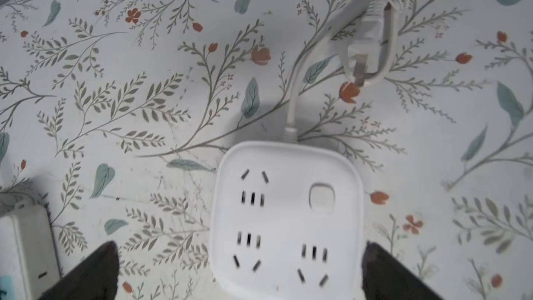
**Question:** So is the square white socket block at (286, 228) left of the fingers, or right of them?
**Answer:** Right.

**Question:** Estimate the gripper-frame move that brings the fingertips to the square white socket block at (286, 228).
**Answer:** Right 32 mm, down 46 mm and forward 50 mm.

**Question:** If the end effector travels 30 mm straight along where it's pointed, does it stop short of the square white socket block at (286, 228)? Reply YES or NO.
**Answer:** YES.

